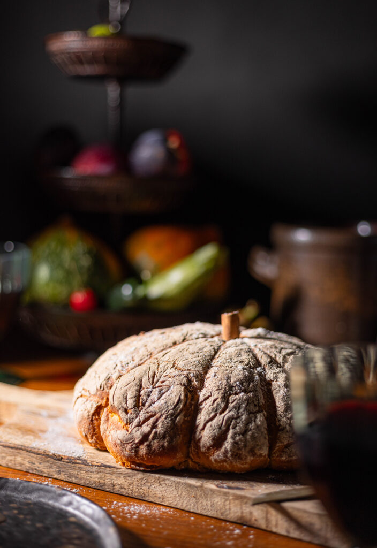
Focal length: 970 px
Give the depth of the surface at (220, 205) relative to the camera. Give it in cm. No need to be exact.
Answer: 158
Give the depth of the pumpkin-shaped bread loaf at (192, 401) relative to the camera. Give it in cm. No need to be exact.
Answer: 96
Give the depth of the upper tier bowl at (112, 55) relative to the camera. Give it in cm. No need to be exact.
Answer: 133
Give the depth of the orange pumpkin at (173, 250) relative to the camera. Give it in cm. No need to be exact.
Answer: 145
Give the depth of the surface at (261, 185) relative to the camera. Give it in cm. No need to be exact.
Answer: 156
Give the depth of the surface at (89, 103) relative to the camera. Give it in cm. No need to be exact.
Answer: 162
